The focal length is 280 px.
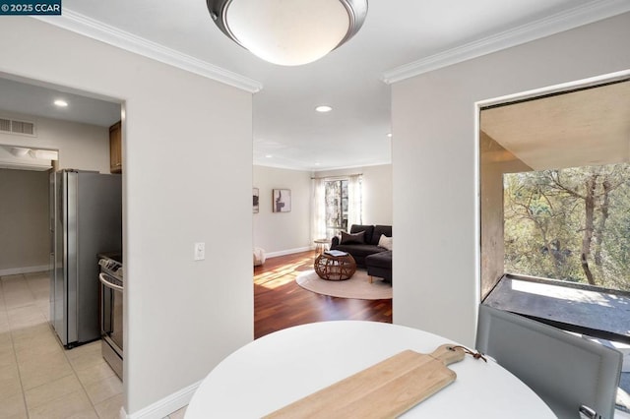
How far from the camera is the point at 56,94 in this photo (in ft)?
8.77

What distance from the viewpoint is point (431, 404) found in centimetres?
83

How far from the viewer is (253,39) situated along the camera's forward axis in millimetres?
935

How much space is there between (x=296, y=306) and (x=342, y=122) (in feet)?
8.21

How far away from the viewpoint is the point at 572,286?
1674 millimetres

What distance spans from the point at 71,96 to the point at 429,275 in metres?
3.59

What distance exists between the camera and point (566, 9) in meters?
1.47

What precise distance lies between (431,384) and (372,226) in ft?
19.1

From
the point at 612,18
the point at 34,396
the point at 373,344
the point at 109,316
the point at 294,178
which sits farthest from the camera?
the point at 294,178

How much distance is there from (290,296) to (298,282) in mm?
716

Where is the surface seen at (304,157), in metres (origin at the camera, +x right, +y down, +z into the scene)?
(-0.23, -1.15, 6.30)

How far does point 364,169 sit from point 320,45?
6525 mm

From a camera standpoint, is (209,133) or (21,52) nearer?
(21,52)

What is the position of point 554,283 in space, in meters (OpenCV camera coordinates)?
(1.48, 0.46, 1.74)

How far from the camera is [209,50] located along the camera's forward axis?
1861 millimetres

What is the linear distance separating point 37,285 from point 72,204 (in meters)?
3.38

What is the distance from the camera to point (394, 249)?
2.19 m

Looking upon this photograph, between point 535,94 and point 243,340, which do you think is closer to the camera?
point 535,94

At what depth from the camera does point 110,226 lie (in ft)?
9.57

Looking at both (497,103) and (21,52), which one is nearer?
(21,52)

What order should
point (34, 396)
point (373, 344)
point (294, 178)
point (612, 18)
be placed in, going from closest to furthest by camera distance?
point (373, 344) → point (612, 18) → point (34, 396) → point (294, 178)

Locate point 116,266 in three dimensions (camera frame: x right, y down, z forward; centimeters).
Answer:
(-163, 46, 232)

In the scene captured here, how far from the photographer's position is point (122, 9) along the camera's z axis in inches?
57.2
